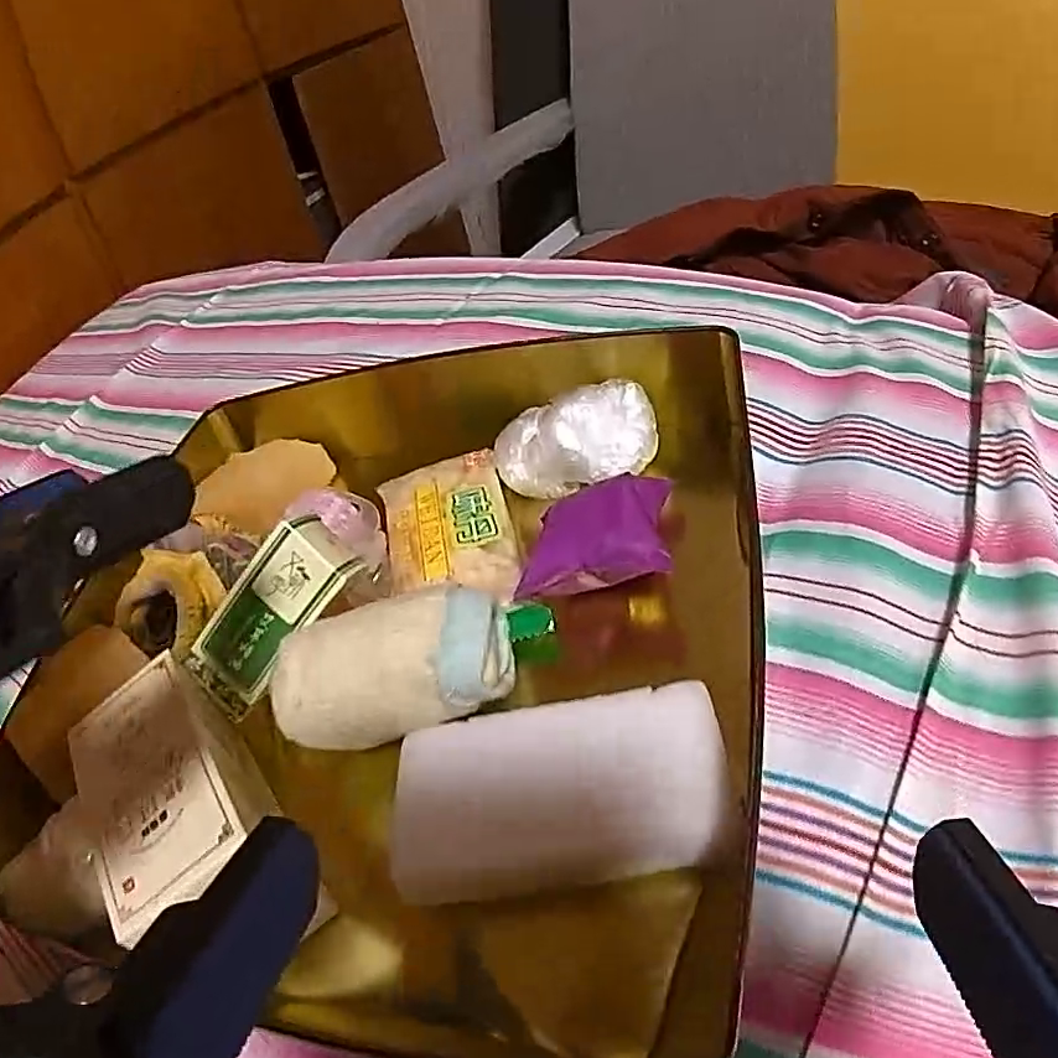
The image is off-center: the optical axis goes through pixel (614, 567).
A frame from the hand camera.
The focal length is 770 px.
(1) in camera coordinates (x forward, y left, z up), what is the position of the purple foil sachet? use cm.
Solution: (26.5, 0.5, 2.3)
(2) What translation vector, in cm, points from the camera to the yellow snack packet? Axes: x forward, y left, z up.
Solution: (29.6, 6.4, 3.4)
